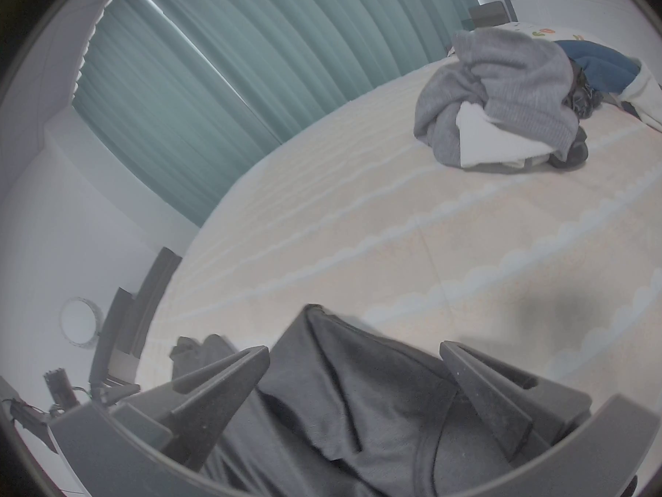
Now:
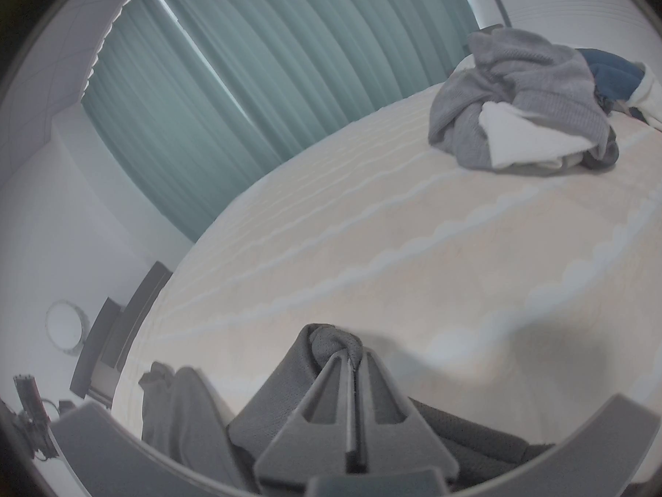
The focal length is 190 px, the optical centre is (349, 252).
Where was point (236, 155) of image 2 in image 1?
[236, 139]
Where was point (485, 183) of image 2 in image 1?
[454, 180]
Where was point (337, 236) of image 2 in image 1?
[333, 223]
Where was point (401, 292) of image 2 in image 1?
[377, 267]
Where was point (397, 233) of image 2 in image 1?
[379, 222]
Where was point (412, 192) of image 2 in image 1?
[394, 186]
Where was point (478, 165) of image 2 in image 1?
[451, 163]
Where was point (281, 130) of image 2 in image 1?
[280, 113]
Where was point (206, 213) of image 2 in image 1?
[210, 198]
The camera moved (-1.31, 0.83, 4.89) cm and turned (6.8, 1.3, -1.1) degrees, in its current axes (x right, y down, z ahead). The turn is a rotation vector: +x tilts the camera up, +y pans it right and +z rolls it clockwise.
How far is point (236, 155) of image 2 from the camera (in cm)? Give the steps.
Match in image 1: (236, 139)
Lens distortion: too large to triangulate
Depth: about 128.0 cm
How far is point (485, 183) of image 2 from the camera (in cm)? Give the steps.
Match in image 1: (454, 180)
Lens distortion: too large to triangulate
Depth: about 14.5 cm
